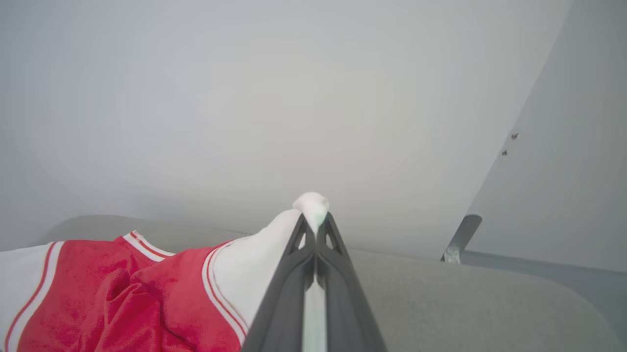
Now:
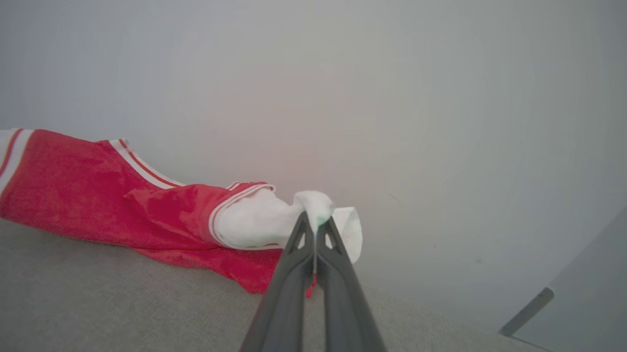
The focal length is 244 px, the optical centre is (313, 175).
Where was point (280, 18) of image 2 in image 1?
[236, 81]
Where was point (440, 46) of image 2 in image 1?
[342, 80]
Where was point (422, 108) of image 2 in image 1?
[345, 116]
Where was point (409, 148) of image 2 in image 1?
[346, 140]
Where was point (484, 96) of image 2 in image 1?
[379, 102]
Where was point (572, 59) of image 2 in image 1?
[424, 71]
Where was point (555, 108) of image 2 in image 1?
[424, 100]
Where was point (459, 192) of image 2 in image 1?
[386, 159]
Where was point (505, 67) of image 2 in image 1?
[385, 84]
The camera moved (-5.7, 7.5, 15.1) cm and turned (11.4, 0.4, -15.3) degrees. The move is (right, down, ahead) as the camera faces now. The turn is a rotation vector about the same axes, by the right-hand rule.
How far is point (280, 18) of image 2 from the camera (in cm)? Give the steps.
Same point in image 1: (236, 81)
Lens distortion: small
With the camera's turn undone = (236, 81) rotated by (-11.4, -0.4, 15.3) degrees = (259, 117)
Shift in y = 117 - 18 = 99 px
Pixels from centre = 117 - 175 = -58 px
Depth = (focal length · move down - pixels from centre · move ahead) / shift = (244 · 7.5 - (-58) · 15.1) / 99 = (1830 - (-875.8)) / 99 = 2705.8 / 99 = 27.3 cm
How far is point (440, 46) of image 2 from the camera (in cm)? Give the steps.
Same point in image 1: (342, 80)
Lens distortion: small
With the camera's turn undone = (342, 80) rotated by (-11.4, -0.4, 15.3) degrees = (355, 142)
Shift in y = 142 - 46 = 96 px
Pixels from centre = 142 - 175 = -33 px
Depth = (focal length · move down - pixels from centre · move ahead) / shift = (244 · 7.5 - (-33) · 15.1) / 96 = (1830 - (-498.3)) / 96 = 2328.3 / 96 = 24.3 cm
